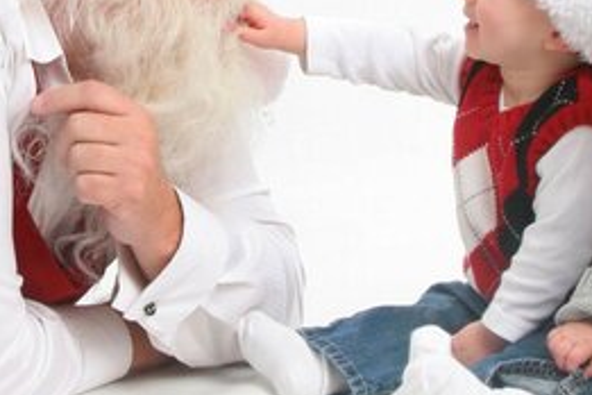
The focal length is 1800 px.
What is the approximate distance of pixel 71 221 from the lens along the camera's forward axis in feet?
9.78

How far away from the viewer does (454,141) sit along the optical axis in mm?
3030

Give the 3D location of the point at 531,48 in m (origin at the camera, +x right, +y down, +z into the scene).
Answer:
(0.37, -0.23, 2.81)

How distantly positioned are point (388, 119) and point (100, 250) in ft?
6.86

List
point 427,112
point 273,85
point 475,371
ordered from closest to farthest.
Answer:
1. point 475,371
2. point 273,85
3. point 427,112

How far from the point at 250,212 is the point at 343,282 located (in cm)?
67

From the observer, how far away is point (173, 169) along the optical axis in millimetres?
3039

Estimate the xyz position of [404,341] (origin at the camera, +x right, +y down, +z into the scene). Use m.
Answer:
(0.18, 0.23, 2.93)

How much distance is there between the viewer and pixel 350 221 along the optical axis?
4.34 metres

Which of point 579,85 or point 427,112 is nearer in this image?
point 579,85

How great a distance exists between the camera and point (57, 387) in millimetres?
2796

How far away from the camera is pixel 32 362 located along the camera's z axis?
2729 mm

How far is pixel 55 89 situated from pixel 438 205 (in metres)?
1.92

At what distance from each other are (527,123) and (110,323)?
0.75 metres

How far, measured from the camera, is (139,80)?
9.58ft

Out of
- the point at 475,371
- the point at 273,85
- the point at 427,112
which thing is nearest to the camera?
the point at 475,371

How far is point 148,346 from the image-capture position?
3.01 m

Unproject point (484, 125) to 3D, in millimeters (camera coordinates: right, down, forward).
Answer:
(307, -117, 2931)

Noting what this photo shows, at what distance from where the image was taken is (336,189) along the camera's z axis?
15.3ft

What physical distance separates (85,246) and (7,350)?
37 centimetres

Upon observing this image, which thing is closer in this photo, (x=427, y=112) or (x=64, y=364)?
(x=64, y=364)

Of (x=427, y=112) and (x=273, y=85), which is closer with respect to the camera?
(x=273, y=85)

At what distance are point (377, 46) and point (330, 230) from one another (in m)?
1.21
